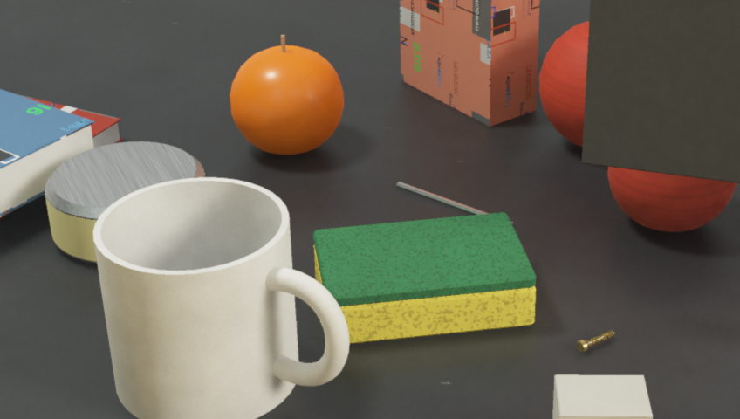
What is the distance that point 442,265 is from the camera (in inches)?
25.47

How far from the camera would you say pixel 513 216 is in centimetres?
74.4

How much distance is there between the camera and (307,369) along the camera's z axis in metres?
0.58

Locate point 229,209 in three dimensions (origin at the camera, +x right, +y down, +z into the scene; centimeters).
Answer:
(-6.5, 0.0, 62.4)

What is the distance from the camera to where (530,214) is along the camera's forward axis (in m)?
0.74

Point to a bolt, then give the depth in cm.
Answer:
[585, 345], 62.7 cm

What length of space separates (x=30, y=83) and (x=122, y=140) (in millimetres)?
122

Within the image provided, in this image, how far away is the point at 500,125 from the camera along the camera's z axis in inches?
33.23

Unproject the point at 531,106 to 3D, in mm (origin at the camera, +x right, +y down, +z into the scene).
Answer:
(102, -65, 856)

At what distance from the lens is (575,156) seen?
804mm

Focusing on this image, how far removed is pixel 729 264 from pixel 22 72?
0.51 meters

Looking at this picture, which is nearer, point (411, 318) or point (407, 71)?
point (411, 318)

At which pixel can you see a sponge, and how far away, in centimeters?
[427,277], 63.8 centimeters

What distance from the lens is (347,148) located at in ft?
2.70

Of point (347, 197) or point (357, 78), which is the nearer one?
point (347, 197)

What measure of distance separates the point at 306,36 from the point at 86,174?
29.8cm

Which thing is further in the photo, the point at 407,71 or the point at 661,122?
the point at 407,71

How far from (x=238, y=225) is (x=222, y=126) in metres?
0.24

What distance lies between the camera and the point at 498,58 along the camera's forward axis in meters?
0.82
